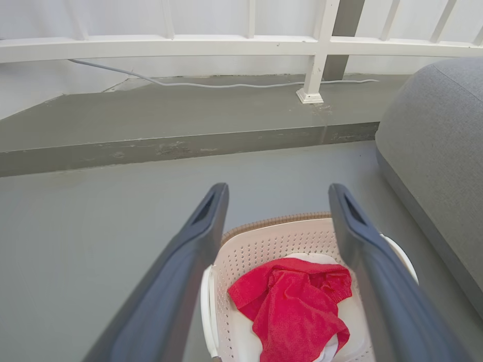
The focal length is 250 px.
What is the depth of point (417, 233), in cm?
58.1
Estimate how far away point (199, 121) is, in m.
0.67
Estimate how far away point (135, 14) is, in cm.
71.6
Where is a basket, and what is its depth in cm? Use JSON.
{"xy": [262, 241], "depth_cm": 42.5}
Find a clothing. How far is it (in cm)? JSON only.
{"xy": [287, 294], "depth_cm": 42.0}
